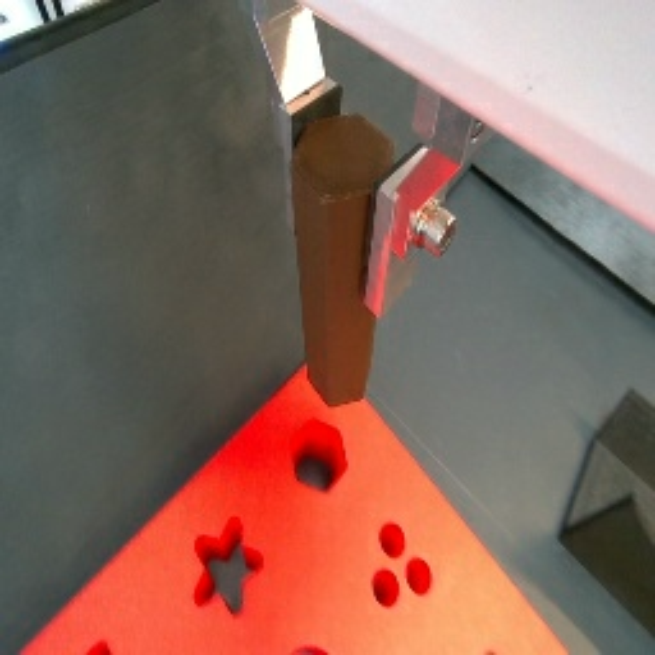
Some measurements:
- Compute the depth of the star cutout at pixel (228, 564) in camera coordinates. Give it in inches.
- 10.1 inches
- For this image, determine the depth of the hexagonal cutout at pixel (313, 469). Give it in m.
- 0.285 meters
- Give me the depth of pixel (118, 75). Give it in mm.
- 230 millimeters
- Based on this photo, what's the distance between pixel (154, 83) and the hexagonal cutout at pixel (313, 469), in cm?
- 21.5 centimeters
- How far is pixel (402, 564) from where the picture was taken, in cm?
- 22.7 centimeters
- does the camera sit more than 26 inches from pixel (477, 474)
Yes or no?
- no
